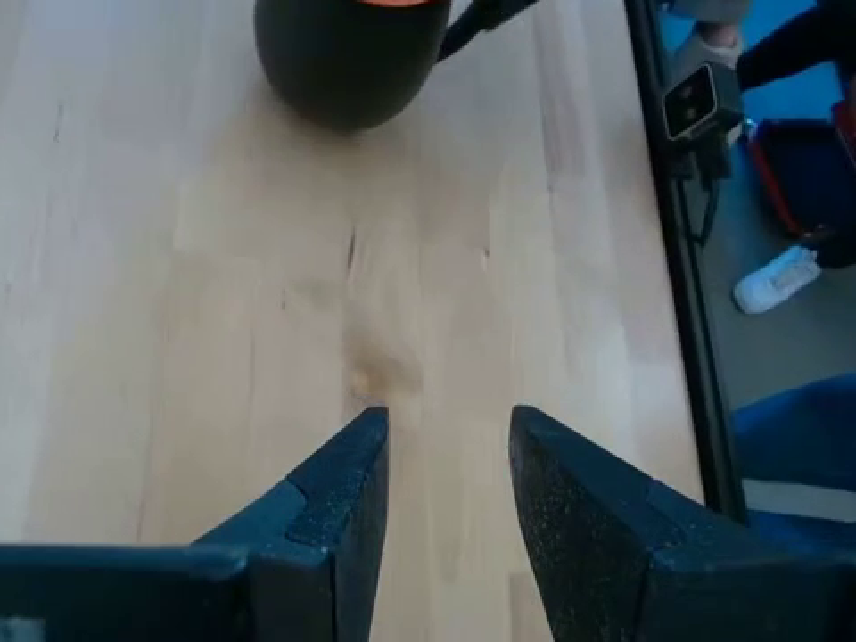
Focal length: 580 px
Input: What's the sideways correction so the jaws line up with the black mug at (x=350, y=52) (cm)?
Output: Left by 3.2cm.
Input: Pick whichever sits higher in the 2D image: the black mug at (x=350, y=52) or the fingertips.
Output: The black mug at (x=350, y=52).
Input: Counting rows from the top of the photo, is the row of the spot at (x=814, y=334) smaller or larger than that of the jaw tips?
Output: Smaller.
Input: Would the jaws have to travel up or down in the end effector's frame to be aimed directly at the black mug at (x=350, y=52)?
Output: Up.
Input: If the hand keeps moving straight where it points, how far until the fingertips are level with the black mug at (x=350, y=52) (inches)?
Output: 8.6in.
